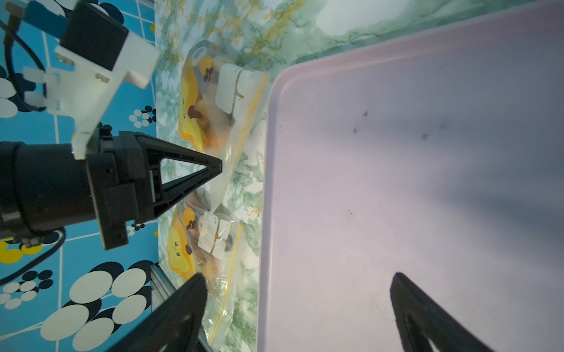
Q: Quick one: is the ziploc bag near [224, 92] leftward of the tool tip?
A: Yes.
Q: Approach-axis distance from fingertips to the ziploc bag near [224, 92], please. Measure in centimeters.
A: 20.3 centimeters.
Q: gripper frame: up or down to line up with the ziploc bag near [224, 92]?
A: Up.
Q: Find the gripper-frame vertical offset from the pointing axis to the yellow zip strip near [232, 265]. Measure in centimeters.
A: Down 15.5 centimeters.
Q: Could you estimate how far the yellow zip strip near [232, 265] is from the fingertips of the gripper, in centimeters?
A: 22.5 centimeters.
